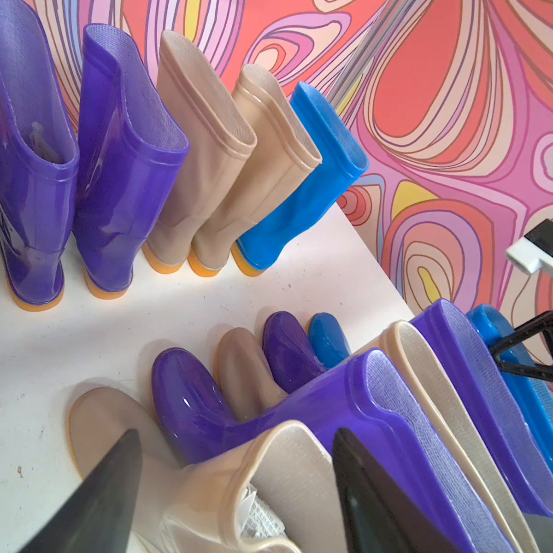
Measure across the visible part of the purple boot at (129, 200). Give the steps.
True size ≈ 27.0 cm
Opposite edges: (124, 292), (138, 53)
Size in the image = √((138 - 124)² + (292 - 53)²) = 239 px
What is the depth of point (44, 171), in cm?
19.8
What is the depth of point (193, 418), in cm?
35.4
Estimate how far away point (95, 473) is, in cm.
7.4
